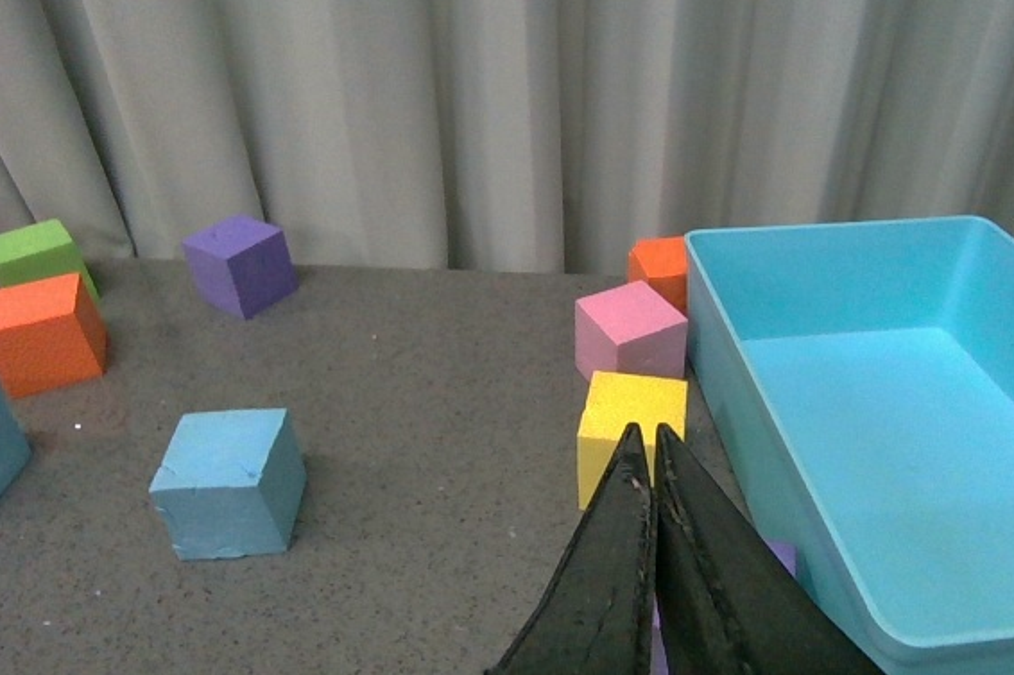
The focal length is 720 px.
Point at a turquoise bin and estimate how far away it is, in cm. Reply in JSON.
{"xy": [925, 403], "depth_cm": 50.9}
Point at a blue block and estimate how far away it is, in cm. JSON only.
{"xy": [230, 480], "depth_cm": 37.4}
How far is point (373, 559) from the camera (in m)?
0.40
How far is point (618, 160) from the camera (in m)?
0.66
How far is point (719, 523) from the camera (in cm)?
7.8
